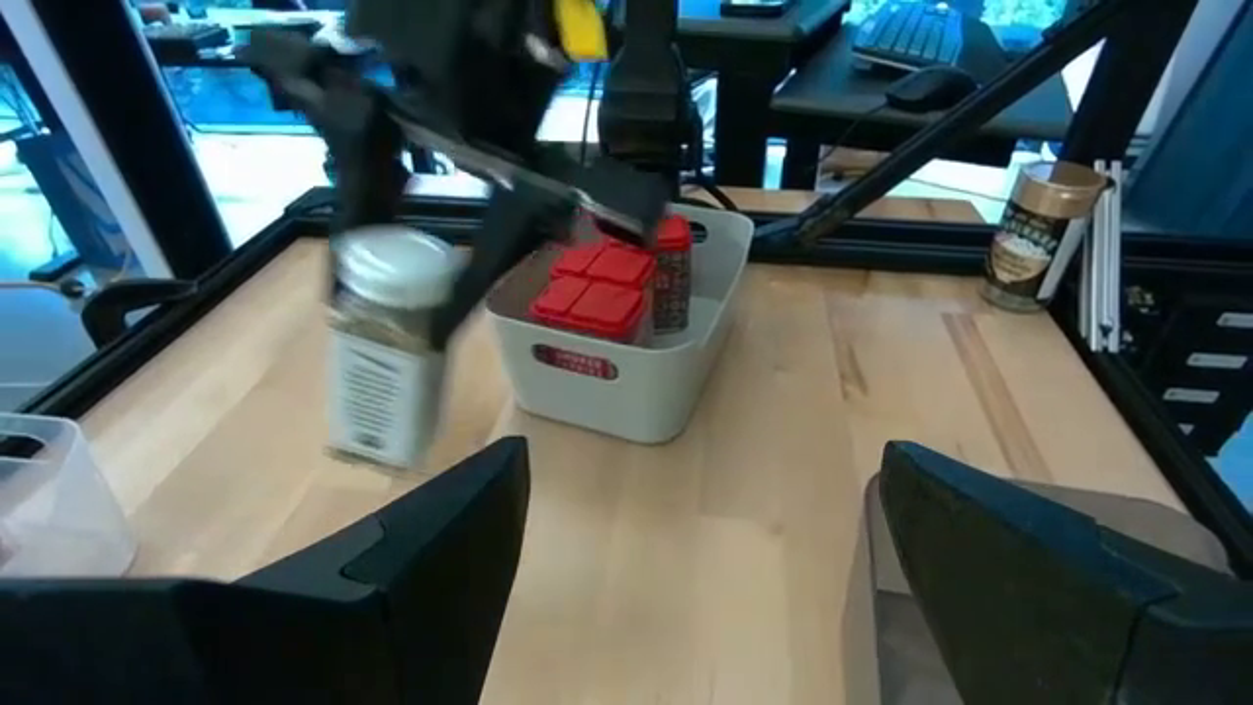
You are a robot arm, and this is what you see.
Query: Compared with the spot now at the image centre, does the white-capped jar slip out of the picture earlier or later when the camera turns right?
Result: earlier
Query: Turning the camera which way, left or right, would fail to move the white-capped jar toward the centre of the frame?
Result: right
